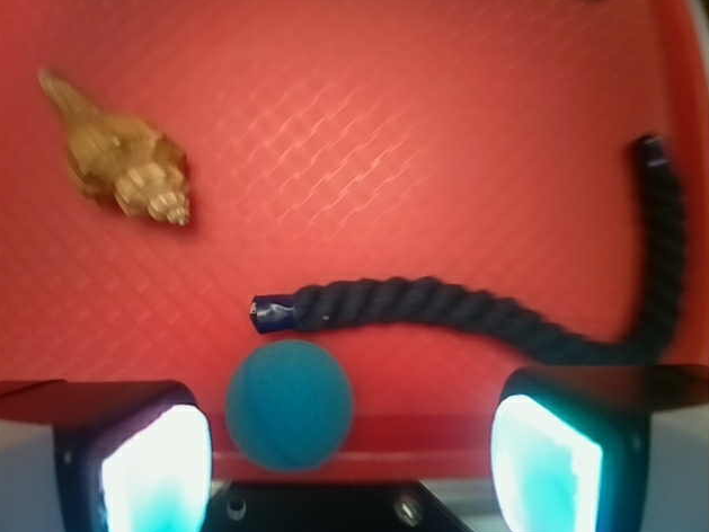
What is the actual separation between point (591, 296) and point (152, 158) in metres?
0.175

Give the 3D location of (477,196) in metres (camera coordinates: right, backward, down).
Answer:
(0.049, -0.149, -0.028)

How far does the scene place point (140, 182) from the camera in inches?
4.37

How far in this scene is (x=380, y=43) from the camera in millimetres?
145

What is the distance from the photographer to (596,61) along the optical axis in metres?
0.156

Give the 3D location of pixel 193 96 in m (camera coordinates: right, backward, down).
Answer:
(-0.061, -0.136, -0.065)

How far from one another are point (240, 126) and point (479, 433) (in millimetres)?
149

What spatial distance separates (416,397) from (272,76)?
0.136 meters

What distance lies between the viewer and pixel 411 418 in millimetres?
144

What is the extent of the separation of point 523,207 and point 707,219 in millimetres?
83

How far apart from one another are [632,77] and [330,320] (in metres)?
0.171

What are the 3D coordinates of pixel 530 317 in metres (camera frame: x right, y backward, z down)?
(0.066, -0.139, 0.019)

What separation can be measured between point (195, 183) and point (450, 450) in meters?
0.137

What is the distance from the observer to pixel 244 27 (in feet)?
0.455

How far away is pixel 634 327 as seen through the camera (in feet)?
0.500

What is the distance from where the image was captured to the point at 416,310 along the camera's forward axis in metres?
0.133

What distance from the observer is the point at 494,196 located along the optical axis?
0.150m

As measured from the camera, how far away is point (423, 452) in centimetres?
13.3
